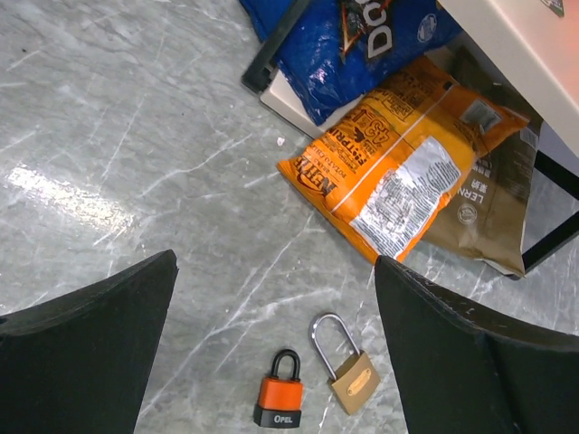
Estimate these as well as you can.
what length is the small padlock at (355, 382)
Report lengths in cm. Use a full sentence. The physical length of the small padlock at (355, 382) comes to roughly 11.4 cm.
